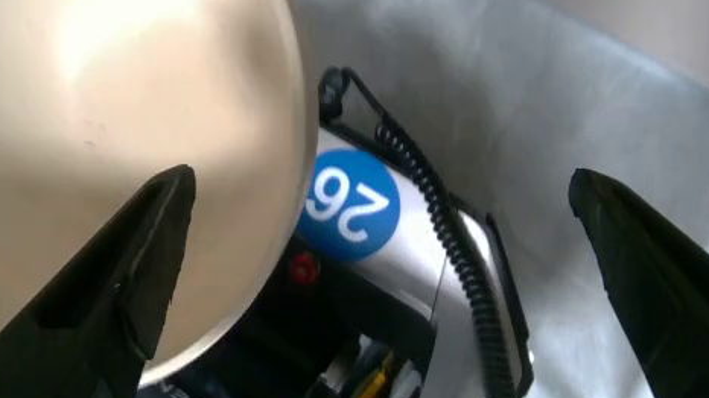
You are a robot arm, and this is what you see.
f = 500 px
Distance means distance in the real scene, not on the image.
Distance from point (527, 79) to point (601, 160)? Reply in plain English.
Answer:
Point (601, 160) and point (527, 79) sit about 13.6 cm from each other.
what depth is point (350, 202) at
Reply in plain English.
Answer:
The depth of point (350, 202) is 48.2 cm.
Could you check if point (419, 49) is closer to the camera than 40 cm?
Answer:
No.
